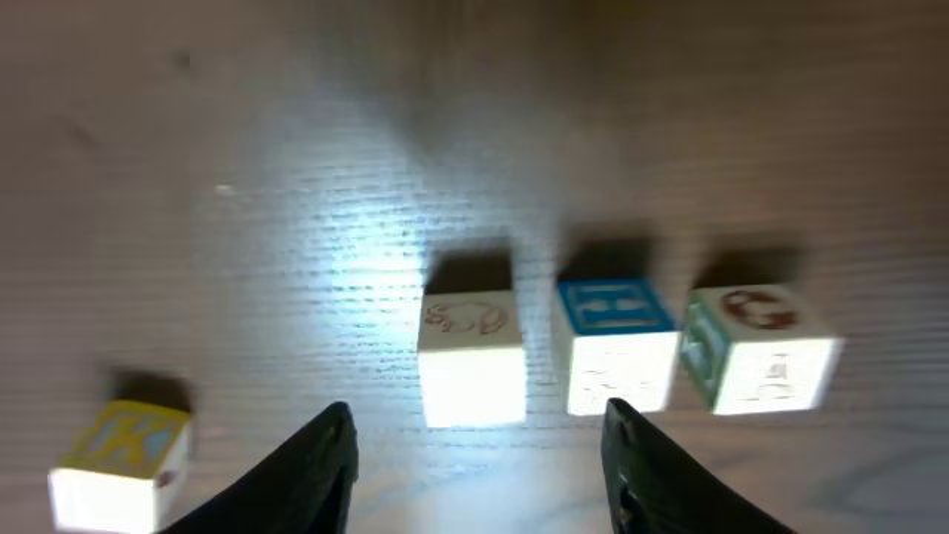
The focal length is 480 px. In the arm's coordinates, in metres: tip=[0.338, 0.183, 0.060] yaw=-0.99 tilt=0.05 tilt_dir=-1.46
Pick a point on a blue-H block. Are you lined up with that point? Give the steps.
Blue-H block: pixel (614, 306)
Spot straight below the gripper: (461, 276)
Gap right in the picture: about 0.047 m
Gap up in the picture: about -0.003 m
Picture right, in the arm's axes = (cos(yaw), sin(yaw)) = (cos(-0.99), sin(-0.99)) = (0.549, -0.836)
Picture up, in the arm's axes = (-sin(yaw), cos(yaw)) = (0.836, 0.549)
Move = gap right * picture right + gap up * picture up = 0.047 * (0.549, -0.836) + (-0.003) * (0.836, 0.549) = (0.023, -0.041) m
Goal = tip + move = (0.338, 0.183) + (0.023, -0.041) = (0.361, 0.142) m
Length of the move = sqrt(0.023^2 + (-0.041)^2) = 0.047 m
Lined up (within 0.02 m)? 0.047 >= 0.02, so no
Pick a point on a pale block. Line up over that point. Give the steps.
Pale block: pixel (472, 368)
Spot straight below the gripper: (461, 276)
Gap right in the picture: about 0.003 m
Gap up in the picture: about -0.016 m
Picture right, in the arm's axes = (cos(yaw), sin(yaw)) = (cos(-0.99), sin(-0.99)) = (0.549, -0.836)
Picture up, in the arm's axes = (-sin(yaw), cos(yaw)) = (0.836, 0.549)
Move = gap right * picture right + gap up * picture up = 0.003 * (0.549, -0.836) + (-0.016) * (0.836, 0.549) = (-0.012, -0.011) m
Goal = tip + move = (0.338, 0.183) + (-0.012, -0.011) = (0.326, 0.172) m
Length of the move = sqrt((-0.012)^2 + (-0.011)^2) = 0.016 m
Lined up to begin with (within 0.02 m)? 0.016 < 0.02, so yes
